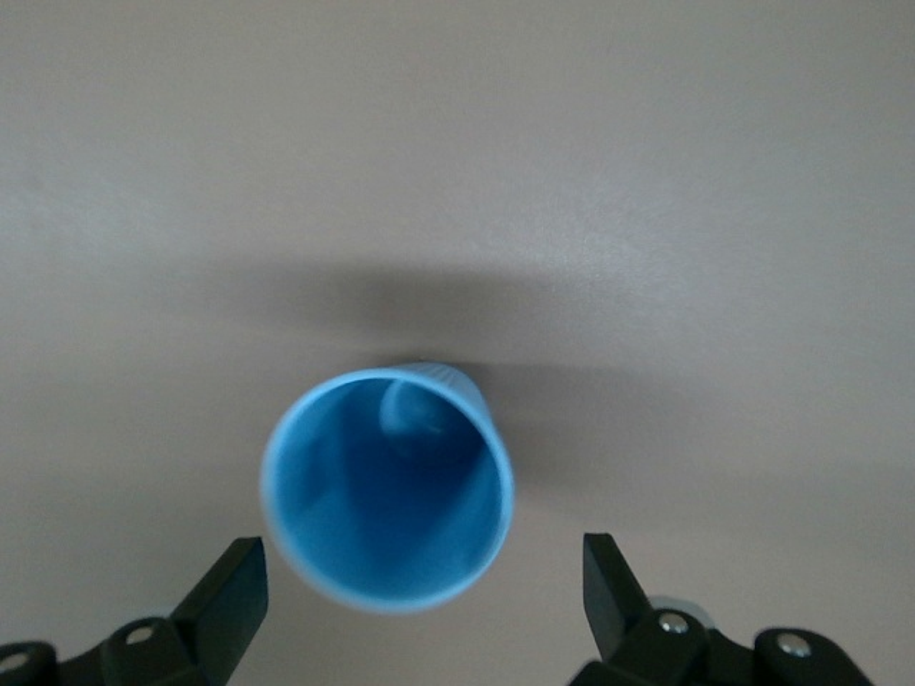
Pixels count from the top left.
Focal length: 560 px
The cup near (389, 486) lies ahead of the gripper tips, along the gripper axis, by 94 millimetres.
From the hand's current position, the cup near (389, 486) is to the left.
